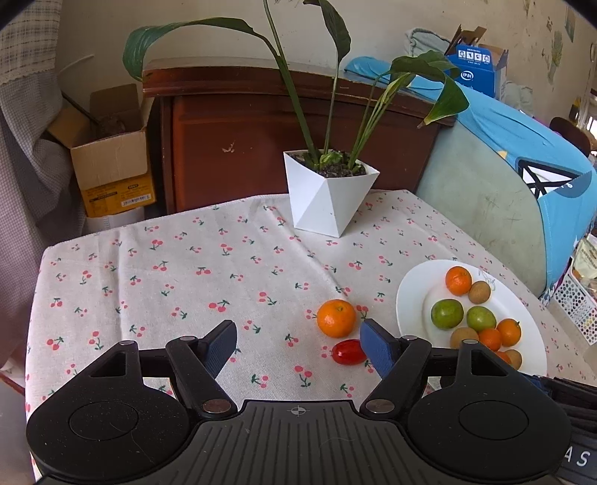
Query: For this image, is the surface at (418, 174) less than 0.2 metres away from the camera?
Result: No.
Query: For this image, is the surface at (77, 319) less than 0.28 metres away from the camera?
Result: Yes.
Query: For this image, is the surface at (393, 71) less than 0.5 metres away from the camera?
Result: Yes.
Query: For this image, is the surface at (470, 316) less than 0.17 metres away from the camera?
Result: No.
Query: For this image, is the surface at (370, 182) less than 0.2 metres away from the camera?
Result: No.
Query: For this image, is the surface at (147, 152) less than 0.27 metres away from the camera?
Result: No.
